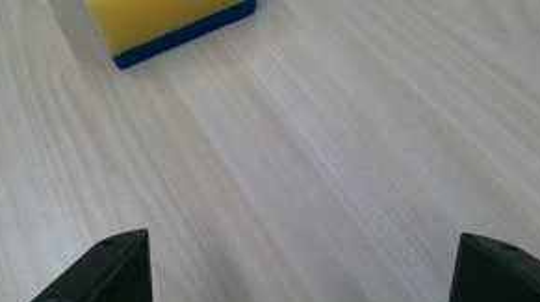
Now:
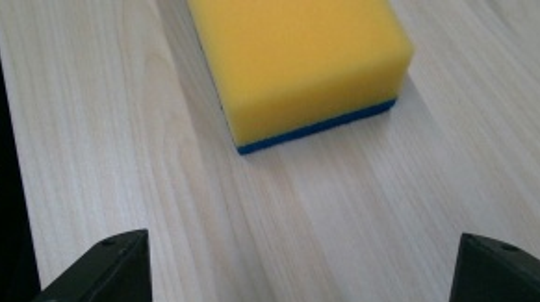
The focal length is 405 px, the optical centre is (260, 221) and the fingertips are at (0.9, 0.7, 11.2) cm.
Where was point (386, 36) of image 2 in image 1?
out of view
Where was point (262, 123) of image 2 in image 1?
[130, 25]
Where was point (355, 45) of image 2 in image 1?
out of view
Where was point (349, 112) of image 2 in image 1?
[215, 11]
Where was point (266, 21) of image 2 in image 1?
out of view
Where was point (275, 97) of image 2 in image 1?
out of view
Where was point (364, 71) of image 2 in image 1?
out of view
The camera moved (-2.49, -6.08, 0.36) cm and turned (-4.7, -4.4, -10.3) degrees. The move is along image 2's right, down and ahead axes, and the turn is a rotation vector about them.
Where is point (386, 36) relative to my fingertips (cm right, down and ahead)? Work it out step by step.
In image 1: out of view, so can't triangulate
Depth by eye ≈ 14.2 cm
Right of the camera = (x - centre x) * depth / focal length = (386 - 260) * 14.2 / 405 = 4.4 cm
Down from the camera = (y - centre y) * depth / focal length = (36 - 221) * 14.2 / 405 = -6.5 cm
Offset = (right, down, depth) - fingertips = (4.4, -6.5, 14.2) - (0.9, 0.7, 11.2) = (3.5, -7.2, 3.0) cm
If I closed now, would that point be between the fingertips? no
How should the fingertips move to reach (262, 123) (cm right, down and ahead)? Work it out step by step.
In image 1: (130, 25)
Lens distortion: small
Corrected for the turn = (130, 25) rotated by (4.7, 4.4, 10.3) degrees = (199, -32)
Shift in y = -32 - 123 = -155 px
Pixels from centre = -32 - 221 = -253 px
Depth = (focal length * move down - pixels from centre * move ahead) / shift = (405 * (-6.08) - (-253) * 0.36) / (-155) = (-2462.4 - (-91.08)) / (-155) = -2371.32 / (-155) = 15.3 cm
Right of the camera = (x - centre x) * depth / focal length = (262 - 260) * 15.3 / 405 = 0.1 cm
Down from the camera = (y - centre y) * depth / focal length = (123 - 221) * 15.3 / 405 = -3.7 cm
Offset = (right, down, depth) - fingertips = (0.1, -3.7, 15.3) - (0.9, 0.7, 11.2) = (-0.8, -4.4, 4.1) cm
If I closed now, would that point be between the fingertips? no
